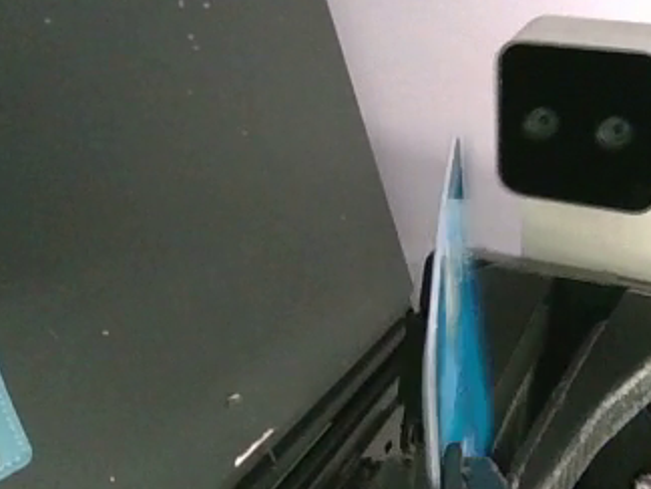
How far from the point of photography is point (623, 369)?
157 mm

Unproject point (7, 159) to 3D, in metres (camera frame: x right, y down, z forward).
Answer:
(-0.124, -0.034, 0.329)

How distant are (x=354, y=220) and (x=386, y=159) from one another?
16.4cm

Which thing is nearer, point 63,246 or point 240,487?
point 63,246

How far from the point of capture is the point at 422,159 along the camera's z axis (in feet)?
2.540

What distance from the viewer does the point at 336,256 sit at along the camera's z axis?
1.956ft

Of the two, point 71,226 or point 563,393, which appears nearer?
point 563,393

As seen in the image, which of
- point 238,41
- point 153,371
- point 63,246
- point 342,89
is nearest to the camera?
point 63,246

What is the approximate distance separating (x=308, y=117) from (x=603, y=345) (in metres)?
0.467

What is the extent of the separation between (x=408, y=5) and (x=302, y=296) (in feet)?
1.172

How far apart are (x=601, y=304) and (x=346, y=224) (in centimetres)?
44.3

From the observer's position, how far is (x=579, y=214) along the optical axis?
198mm

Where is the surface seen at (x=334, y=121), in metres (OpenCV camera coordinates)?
(0.009, -0.101, 0.655)

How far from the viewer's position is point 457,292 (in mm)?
109

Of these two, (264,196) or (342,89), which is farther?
(342,89)

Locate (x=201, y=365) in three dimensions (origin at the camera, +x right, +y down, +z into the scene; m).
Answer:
(-0.061, 0.061, 0.413)

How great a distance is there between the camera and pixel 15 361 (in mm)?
309

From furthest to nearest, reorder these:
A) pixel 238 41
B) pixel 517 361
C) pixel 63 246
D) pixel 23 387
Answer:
pixel 238 41, pixel 63 246, pixel 23 387, pixel 517 361

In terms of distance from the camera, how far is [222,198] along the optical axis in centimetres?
46.7

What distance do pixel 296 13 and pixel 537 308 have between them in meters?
0.502

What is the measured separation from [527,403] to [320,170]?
452 millimetres

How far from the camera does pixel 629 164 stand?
183 mm

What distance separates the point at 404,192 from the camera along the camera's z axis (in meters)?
0.786
